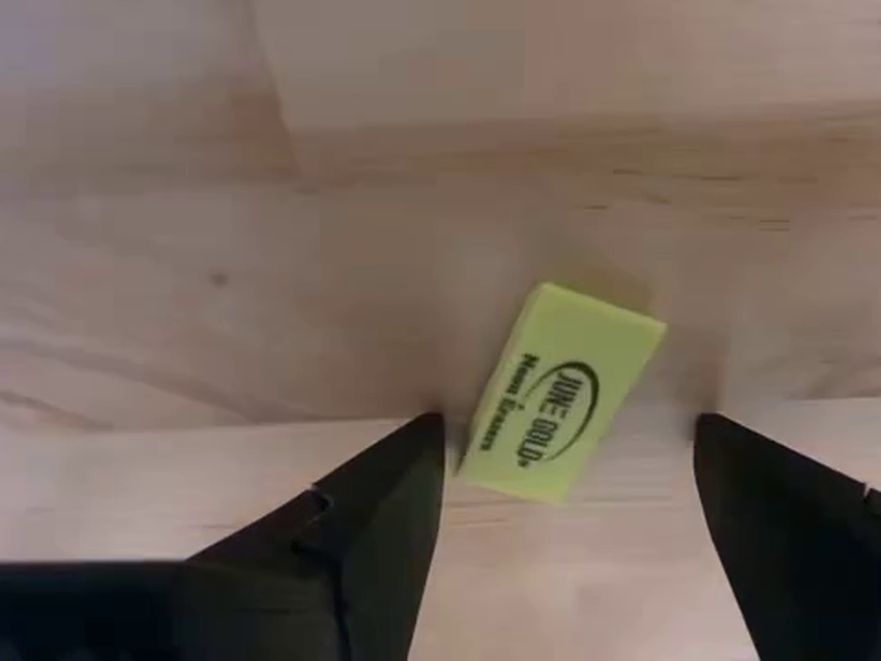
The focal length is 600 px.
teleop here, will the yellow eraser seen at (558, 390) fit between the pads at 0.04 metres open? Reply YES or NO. YES.
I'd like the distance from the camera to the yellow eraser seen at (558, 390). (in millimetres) It's roughly 100 millimetres from the lens.
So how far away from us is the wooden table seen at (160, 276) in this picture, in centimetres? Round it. 9 centimetres, roughly.
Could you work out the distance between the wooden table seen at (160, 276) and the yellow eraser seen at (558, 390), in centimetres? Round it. 7 centimetres
